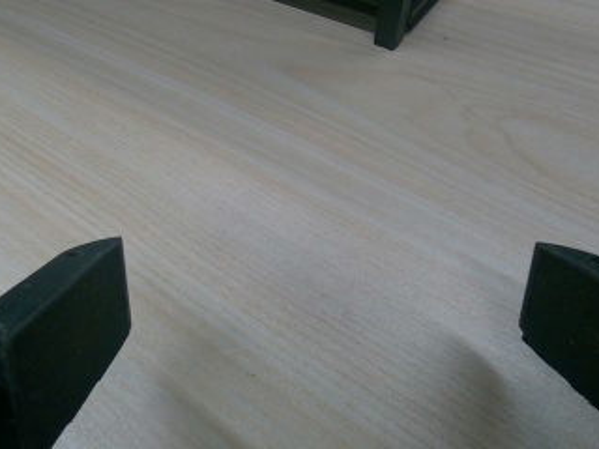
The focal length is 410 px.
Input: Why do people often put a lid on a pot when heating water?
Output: A lid keeps the heat in so the water boils faster.
Input: Estimate the true distance between the point at pixel (390, 25) and the spot at (85, 191). In cm, please.
Output: 14.7 centimetres.
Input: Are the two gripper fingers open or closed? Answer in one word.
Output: Open
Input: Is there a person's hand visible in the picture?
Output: No, no hand can be seen.
Input: Under 7 centimetres from the camera, the spot at (85, 191)?
Output: Nope.
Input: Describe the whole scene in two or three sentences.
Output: A pale surface with a wood-grain pattern fills most of the view. Two dark gripper fingers reach in from the lower left and right edges, with nothing between them. Part of a dark, frame-like object is visible at the top edge.
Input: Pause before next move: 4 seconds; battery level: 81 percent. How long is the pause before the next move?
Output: The pause is 4 seconds.
